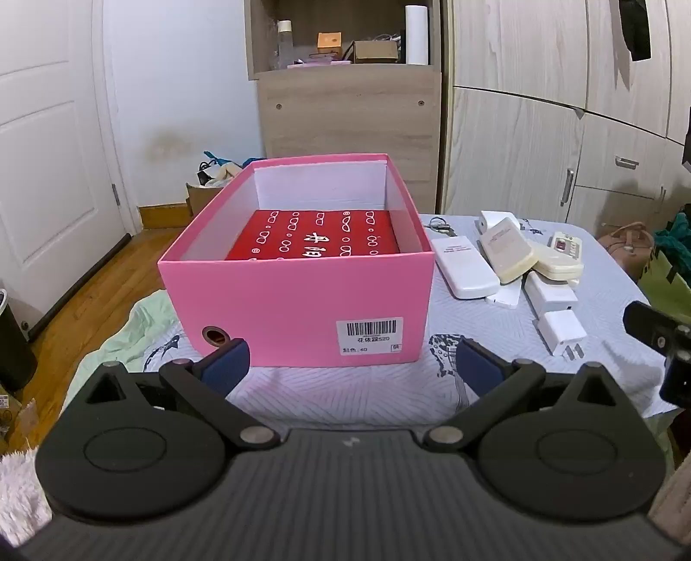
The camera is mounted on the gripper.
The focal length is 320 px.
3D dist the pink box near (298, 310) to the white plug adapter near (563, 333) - 24cm
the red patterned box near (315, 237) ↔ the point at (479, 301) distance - 21cm
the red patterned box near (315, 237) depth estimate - 41cm
